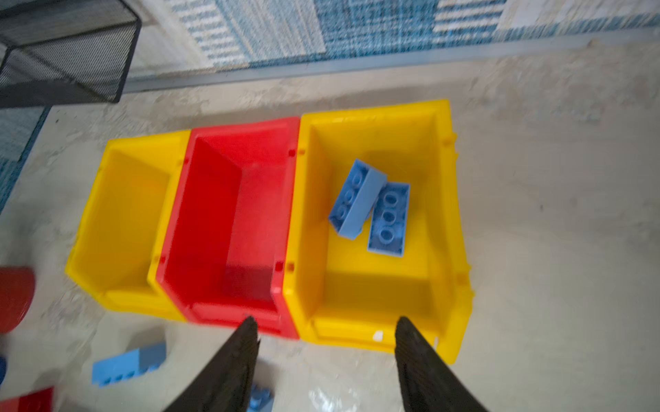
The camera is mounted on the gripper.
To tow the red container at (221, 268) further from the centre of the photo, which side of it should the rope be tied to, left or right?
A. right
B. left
B

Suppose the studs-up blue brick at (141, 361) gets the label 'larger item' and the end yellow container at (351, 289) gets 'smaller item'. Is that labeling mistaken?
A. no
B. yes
B

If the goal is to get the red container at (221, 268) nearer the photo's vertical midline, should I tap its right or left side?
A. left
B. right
A

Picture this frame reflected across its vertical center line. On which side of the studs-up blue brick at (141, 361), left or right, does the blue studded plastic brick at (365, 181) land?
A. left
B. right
A

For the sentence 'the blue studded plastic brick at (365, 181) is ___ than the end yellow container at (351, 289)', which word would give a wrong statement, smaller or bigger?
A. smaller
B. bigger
B

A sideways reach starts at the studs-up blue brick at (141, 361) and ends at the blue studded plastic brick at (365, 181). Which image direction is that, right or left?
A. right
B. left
A

